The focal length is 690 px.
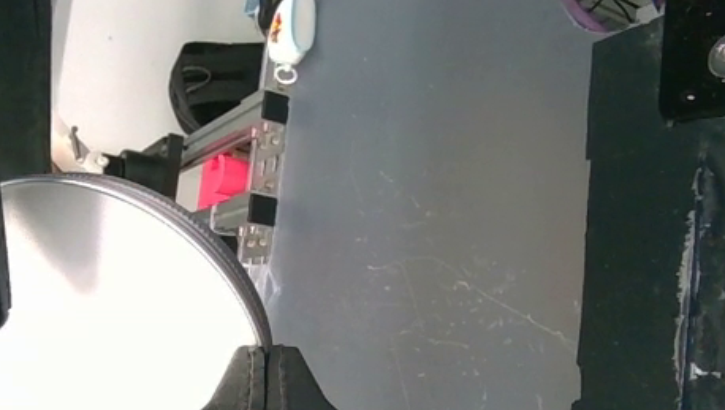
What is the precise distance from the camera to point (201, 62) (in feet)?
6.895

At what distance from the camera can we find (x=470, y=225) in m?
0.443

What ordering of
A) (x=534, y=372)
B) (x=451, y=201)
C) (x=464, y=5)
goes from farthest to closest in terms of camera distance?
1. (x=464, y=5)
2. (x=451, y=201)
3. (x=534, y=372)

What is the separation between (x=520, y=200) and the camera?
411 millimetres

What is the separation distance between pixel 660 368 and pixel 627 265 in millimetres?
51

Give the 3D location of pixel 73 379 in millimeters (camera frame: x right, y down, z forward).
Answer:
(-67, 40, 150)

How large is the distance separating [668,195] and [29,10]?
0.930ft

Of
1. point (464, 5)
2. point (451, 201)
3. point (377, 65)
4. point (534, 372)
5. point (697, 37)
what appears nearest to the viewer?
point (697, 37)

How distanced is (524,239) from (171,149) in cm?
63.2

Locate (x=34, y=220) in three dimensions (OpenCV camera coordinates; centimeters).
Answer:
(-7.0, 0.3, 14.0)

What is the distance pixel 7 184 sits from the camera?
13.8cm

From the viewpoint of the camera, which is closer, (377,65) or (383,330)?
(383,330)

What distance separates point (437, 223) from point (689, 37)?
0.186m

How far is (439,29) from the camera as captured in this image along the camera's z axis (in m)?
0.518

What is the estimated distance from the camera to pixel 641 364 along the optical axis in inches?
12.71

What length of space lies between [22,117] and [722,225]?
0.923 ft

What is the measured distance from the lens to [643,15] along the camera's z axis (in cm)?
37.2

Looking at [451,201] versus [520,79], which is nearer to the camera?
[520,79]

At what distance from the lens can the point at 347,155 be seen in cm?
59.4

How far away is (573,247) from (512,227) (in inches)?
1.90

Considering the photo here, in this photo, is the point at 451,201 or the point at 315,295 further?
the point at 315,295

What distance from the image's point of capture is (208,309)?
0.142m

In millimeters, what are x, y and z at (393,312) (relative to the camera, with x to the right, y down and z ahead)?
(21, 77, 493)
